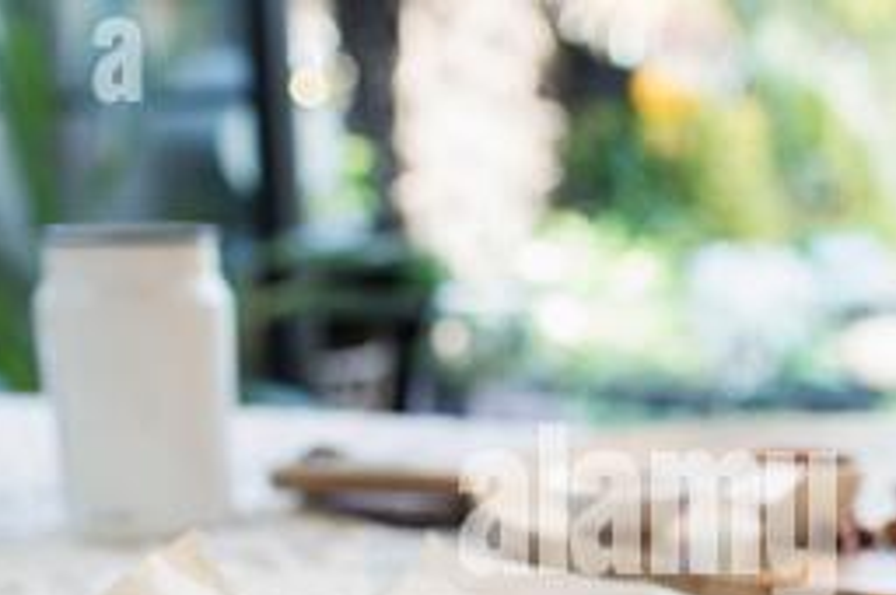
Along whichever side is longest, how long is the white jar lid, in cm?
~6.4 cm.
